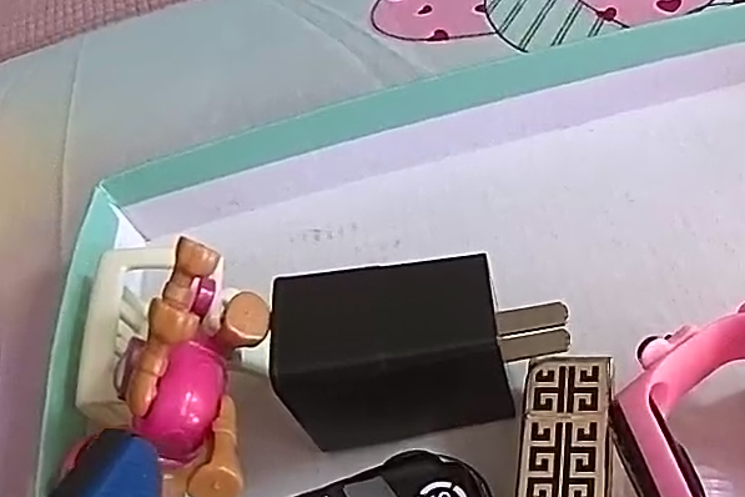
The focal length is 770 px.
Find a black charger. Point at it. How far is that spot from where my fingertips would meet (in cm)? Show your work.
Where the fingertips would meet: at (478, 423), depth ≈ 12.9 cm
Black charger: at (378, 352), depth ≈ 16.0 cm
Forward = object depth - fingertip depth = 16.0 - 12.9 = 3.1 cm
Right of the fingertips ≈ -2.1 cm
Down from the fingertips ≈ -0.7 cm
Straight-line distance = √(forward² + right² + down²) = √(3.1² + (-2.1)² + (-0.7)²) = 3.8 cm
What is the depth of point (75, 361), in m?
0.195
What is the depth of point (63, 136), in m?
0.302
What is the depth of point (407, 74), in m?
0.283
